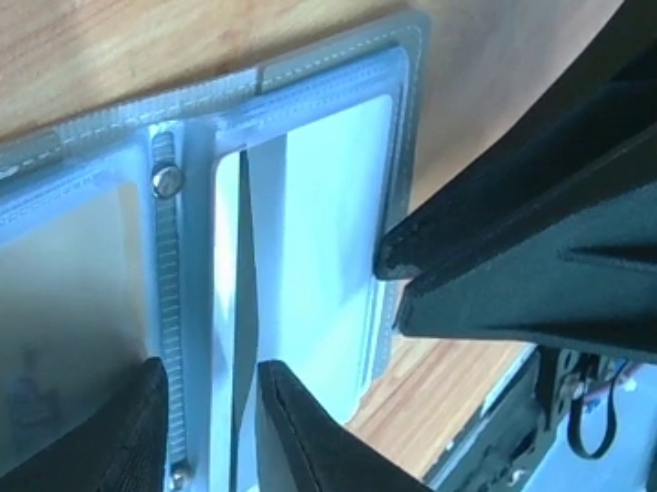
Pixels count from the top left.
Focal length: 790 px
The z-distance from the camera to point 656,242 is 17.7 cm.
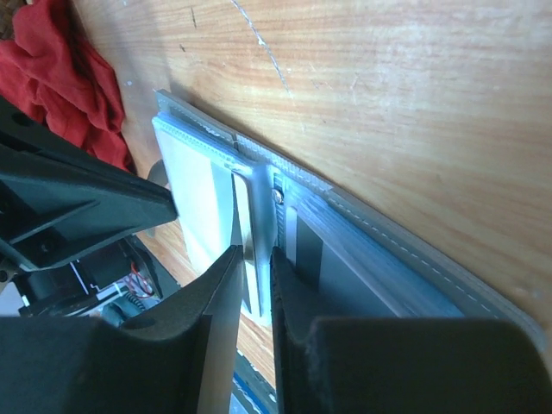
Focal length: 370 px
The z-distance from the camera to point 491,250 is 7.5 cm.
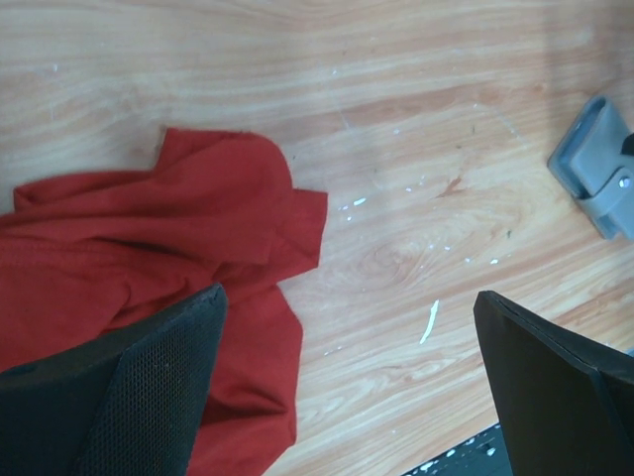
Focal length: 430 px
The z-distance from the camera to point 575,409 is 8.0 cm.
